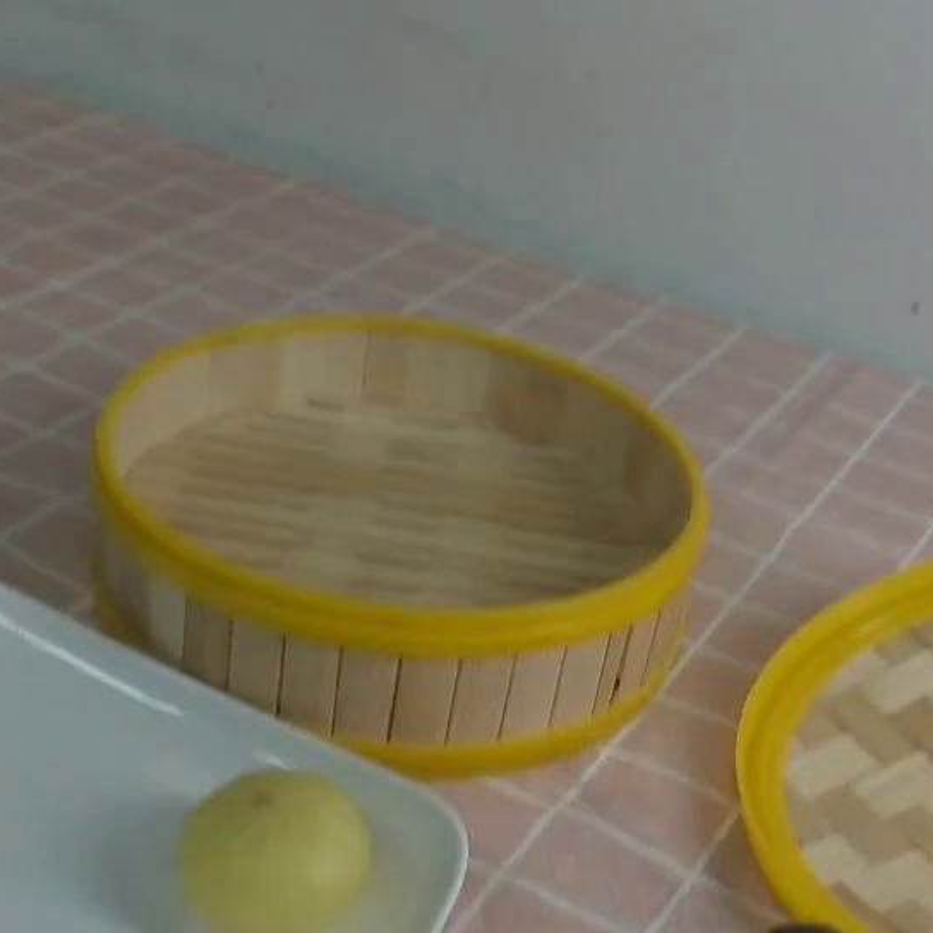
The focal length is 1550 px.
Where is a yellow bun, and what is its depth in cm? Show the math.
Position in the image: (273, 846)
Edge pixels: (180, 872), (369, 838)
Size in the image = sqrt((369 - 180)^2 + (872 - 838)^2) = 192 px
Physical size: about 5.3 cm
Distance = focal length * physical size / size in the image = 1550 * 5.3 / 192 = 42.8 cm
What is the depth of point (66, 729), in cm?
50.8
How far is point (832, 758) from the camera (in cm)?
53.3
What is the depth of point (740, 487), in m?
0.697
